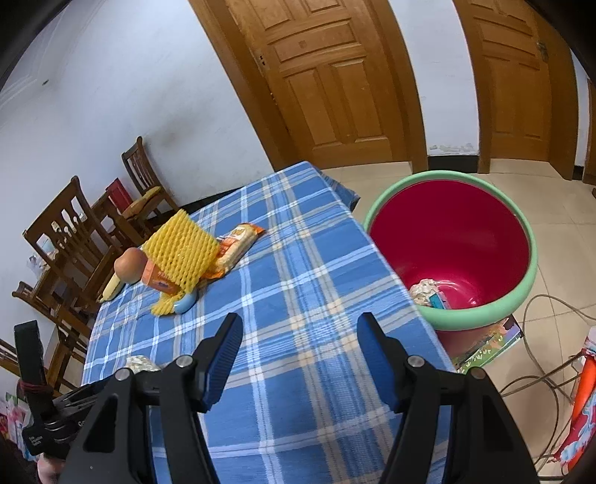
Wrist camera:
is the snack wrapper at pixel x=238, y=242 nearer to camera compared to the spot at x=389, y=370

nope

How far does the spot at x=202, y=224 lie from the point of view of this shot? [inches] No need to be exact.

17 inches

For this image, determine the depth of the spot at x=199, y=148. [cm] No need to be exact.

142 centimetres

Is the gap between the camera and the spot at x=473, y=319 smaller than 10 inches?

yep

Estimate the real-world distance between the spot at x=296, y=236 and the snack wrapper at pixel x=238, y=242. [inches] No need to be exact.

3 inches

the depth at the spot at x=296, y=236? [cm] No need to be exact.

29 centimetres

